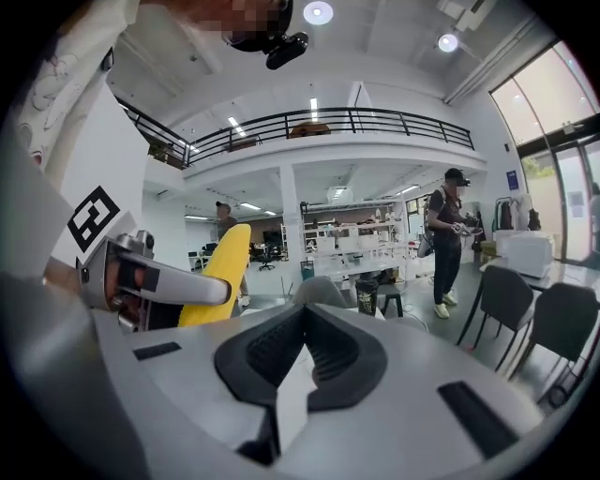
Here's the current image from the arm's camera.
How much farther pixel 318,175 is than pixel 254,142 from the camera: 0.9 metres.
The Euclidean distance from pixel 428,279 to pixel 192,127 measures 8.7 metres.
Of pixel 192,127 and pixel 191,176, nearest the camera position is pixel 191,176.
